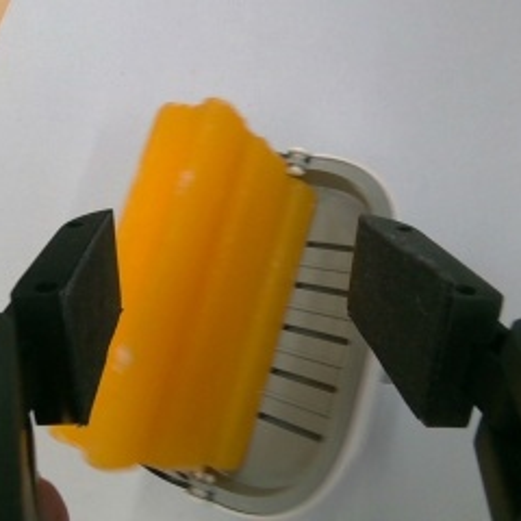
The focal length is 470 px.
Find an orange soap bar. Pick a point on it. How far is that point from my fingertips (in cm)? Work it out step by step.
Where the fingertips would meet: at (225, 240), depth: about 10.8 cm
Orange soap bar: at (218, 211), depth: about 14.5 cm
Forward = object depth - fingertip depth = 14.5 - 10.8 = 3.7 cm
Right of the fingertips: about 0.0 cm
Down from the fingertips: about -1.0 cm
Total distance = sqrt(forward^2 + right^2 + down^2) = sqrt(3.7^2 + 0.0^2 + (-1.0)^2) = 3.8 cm
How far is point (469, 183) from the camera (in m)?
0.211
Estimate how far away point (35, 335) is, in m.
0.078
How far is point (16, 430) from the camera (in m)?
0.055
